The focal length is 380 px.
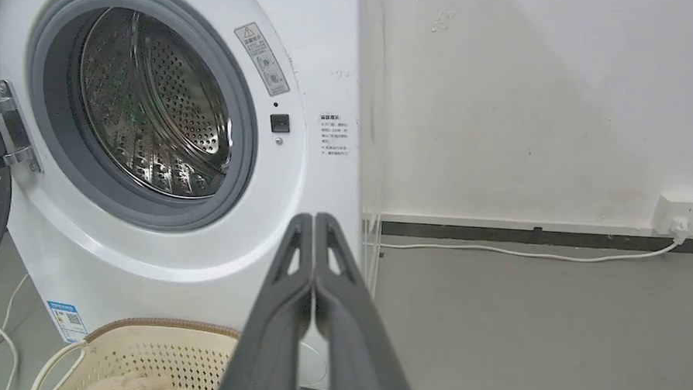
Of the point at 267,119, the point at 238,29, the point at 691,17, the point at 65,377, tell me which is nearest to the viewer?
the point at 238,29

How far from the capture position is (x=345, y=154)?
1.420ft

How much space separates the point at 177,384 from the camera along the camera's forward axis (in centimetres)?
63.7

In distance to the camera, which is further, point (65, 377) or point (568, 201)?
point (568, 201)

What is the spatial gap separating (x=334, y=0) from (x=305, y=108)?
109 mm

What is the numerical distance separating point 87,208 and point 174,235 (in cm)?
15.5

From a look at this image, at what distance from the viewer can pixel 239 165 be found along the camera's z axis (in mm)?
480

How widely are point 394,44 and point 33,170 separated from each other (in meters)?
0.75

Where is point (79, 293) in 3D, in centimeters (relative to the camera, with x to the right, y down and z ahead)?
(-47.7, 17.6, 62.8)

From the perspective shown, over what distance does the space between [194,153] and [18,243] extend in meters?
0.38

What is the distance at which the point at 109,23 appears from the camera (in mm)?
536

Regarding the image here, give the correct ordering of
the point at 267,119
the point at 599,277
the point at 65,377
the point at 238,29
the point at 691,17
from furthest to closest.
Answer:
the point at 599,277 > the point at 691,17 > the point at 65,377 > the point at 267,119 > the point at 238,29

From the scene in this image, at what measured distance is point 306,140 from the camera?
433mm

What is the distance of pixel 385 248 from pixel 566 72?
58.2 centimetres

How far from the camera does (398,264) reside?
3.292 ft

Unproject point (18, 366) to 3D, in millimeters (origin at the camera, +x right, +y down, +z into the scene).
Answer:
(-668, 352, 690)

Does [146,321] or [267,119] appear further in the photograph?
[146,321]

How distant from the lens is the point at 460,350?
0.75 meters

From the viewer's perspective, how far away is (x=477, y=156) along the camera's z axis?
970 mm

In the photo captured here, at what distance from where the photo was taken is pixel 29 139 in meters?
0.52

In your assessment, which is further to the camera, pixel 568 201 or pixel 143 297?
pixel 568 201

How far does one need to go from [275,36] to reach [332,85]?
82mm

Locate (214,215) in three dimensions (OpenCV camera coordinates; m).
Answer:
(-0.187, 0.028, 0.525)
